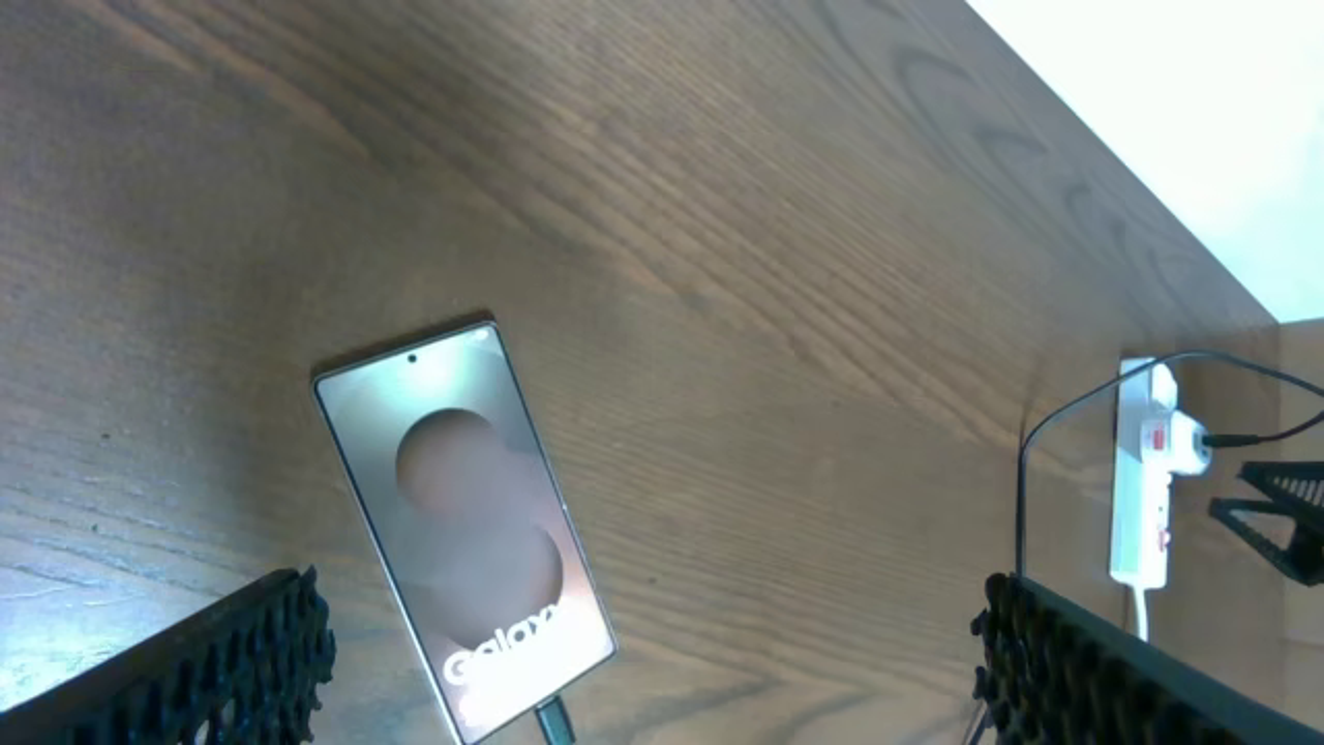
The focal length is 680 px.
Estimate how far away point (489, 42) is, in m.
0.315
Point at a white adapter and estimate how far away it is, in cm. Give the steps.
Position in the image: (1161, 435)
Opposite edges: (1157, 589), (1166, 368)
Size in the image = √((1166 - 1157)² + (589 - 368)²) = 221 px
Actual size ≈ 20.1 cm
Depth = focal length × actual size / size in the image = 680 × 20.1 / 221 = 61.8 cm
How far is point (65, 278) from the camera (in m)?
0.222
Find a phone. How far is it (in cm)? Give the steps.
Position in the image: (425, 412)
Opposite edges: (400, 347), (540, 699)
Size in the image = √((540 - 400)² + (699 - 347)²) = 379 px
Actual size ≈ 16.1 cm
Depth = focal length × actual size / size in the image = 680 × 16.1 / 379 = 28.9 cm
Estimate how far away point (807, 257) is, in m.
0.417
